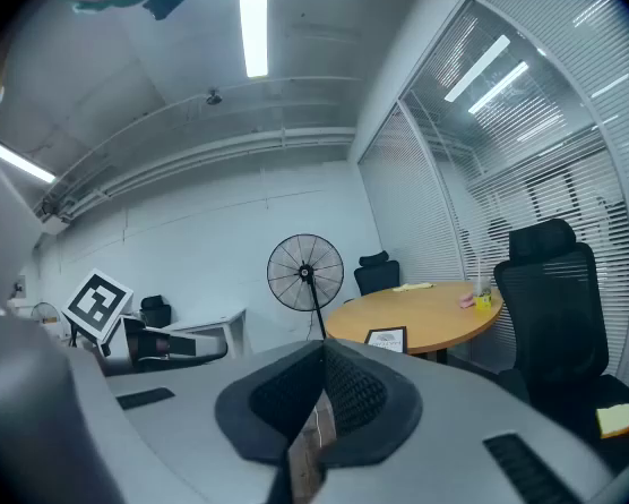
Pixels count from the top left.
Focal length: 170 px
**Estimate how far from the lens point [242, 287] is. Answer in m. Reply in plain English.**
Point [242, 287] lies at roughly 2.16 metres from the camera.

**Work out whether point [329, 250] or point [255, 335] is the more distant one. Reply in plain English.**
Between point [329, 250] and point [255, 335], the more distant from the lens is point [255, 335].

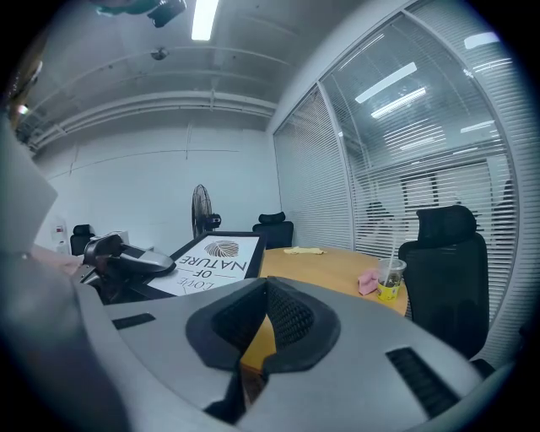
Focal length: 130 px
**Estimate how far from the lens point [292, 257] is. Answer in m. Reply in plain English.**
Point [292, 257] lies at roughly 0.86 metres from the camera.

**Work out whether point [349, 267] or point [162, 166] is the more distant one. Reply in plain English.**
Between point [349, 267] and point [162, 166], the more distant from the lens is point [162, 166].

